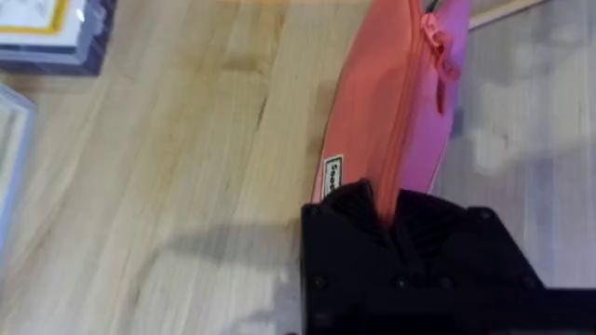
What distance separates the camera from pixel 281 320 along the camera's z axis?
250mm

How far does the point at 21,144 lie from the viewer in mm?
278

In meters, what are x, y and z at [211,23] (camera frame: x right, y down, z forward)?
(-0.079, -0.139, 0.319)

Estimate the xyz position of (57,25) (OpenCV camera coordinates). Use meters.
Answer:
(-0.192, -0.118, 0.273)

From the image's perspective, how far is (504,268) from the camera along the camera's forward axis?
0.116 meters

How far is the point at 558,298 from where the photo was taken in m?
0.097

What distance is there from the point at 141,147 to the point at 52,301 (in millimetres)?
131

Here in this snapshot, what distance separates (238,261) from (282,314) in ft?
0.167

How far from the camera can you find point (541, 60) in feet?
1.034

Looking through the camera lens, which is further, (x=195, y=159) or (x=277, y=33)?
(x=277, y=33)

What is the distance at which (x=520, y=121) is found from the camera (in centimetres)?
29.8

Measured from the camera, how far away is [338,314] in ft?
0.355

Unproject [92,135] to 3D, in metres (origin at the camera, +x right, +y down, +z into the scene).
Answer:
(-0.172, -0.031, 0.287)

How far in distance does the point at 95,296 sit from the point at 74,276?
2.2 cm

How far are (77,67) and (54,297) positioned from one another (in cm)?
18.4

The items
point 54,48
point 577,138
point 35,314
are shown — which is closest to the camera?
point 35,314

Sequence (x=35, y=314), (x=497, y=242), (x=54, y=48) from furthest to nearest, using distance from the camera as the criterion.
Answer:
1. (x=54, y=48)
2. (x=35, y=314)
3. (x=497, y=242)

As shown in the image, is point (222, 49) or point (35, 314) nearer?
point (35, 314)

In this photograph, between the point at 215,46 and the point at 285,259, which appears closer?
the point at 285,259

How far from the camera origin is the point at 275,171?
28.1 cm

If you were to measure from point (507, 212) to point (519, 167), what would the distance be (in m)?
0.042

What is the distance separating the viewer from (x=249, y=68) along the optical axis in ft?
1.008

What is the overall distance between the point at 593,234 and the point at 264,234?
0.861 feet
